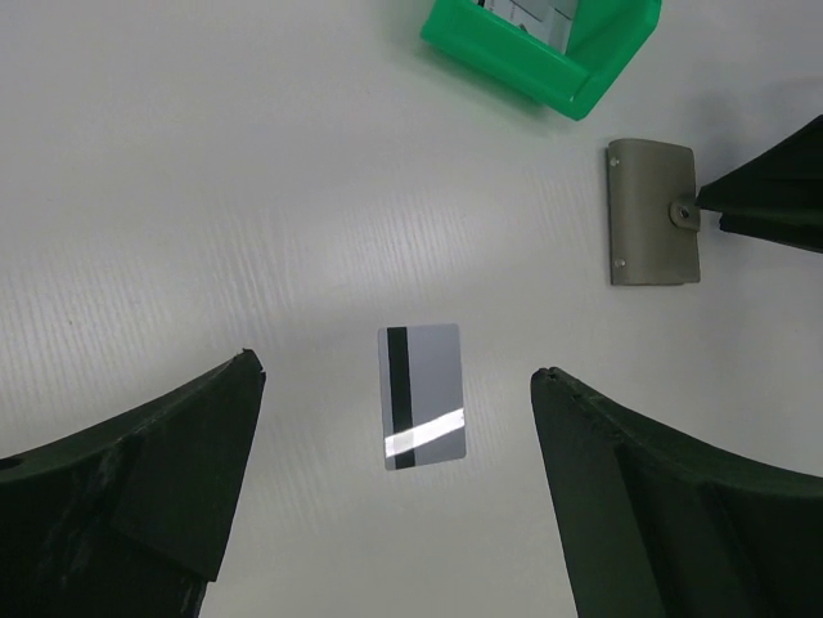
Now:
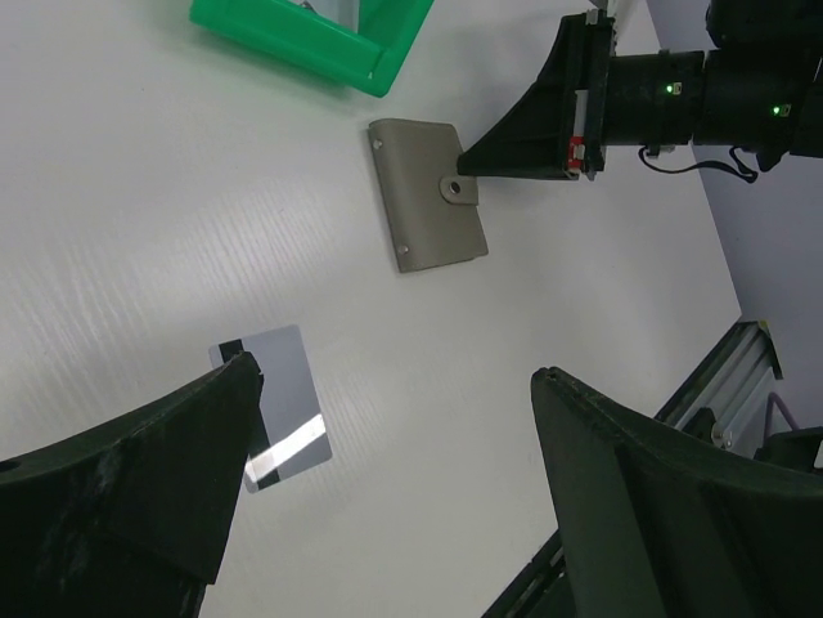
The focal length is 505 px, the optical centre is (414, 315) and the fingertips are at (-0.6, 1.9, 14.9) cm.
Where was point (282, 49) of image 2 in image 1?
[493, 66]
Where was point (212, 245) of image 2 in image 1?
[398, 238]
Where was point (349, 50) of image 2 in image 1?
[555, 72]
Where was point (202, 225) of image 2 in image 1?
[393, 219]
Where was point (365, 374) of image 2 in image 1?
[513, 381]
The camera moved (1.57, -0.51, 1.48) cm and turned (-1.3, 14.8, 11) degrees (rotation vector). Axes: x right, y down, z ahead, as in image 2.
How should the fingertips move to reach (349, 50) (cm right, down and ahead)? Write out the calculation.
Match in image 1: (555, 72)
Lens distortion: small, but the shift is too small to rely on once the turn is undone
Depth by eye ~ 29.7 cm
Right of the camera = (x - centre x) * depth / focal length = (349 - 414) * 29.7 / 505 = -3.8 cm
Down from the camera = (y - centre y) * depth / focal length = (50 - 315) * 29.7 / 505 = -15.6 cm
From the fingertips = (right, down, depth) - fingertips = (-3.8, -15.6, 29.7) - (-0.6, 1.9, 14.9) = (-3.2, -17.5, 14.8) cm
Would the fingertips close on that exact spot? no
